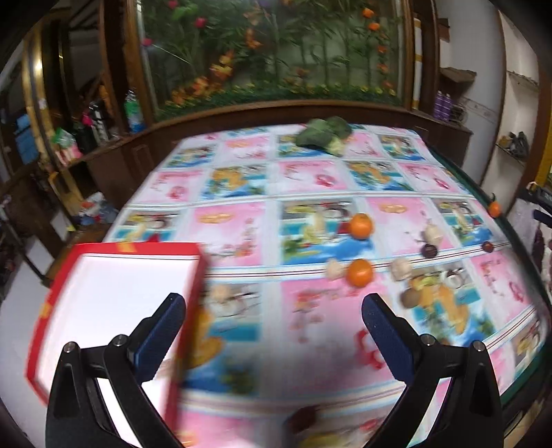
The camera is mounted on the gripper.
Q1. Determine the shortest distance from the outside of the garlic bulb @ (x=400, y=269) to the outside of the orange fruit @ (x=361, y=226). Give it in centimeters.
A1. approximately 5.0 centimetres

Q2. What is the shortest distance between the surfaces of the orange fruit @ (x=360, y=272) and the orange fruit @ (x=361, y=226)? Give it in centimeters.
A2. approximately 4.9 centimetres

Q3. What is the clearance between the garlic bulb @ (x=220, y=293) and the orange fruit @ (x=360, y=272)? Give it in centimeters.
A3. approximately 12.5 centimetres

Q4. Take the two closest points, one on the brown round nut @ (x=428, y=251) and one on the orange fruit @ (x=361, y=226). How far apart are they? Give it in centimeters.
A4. approximately 7.5 centimetres

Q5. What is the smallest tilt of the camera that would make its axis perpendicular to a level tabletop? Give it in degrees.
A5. approximately 48 degrees

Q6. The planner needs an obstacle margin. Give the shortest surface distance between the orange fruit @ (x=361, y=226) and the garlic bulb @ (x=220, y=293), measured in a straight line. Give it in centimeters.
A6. approximately 16.2 centimetres

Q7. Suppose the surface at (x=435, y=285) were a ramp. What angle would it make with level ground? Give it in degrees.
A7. approximately 0 degrees

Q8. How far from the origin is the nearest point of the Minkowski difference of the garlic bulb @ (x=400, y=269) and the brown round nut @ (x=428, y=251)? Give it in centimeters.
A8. approximately 4.8 centimetres

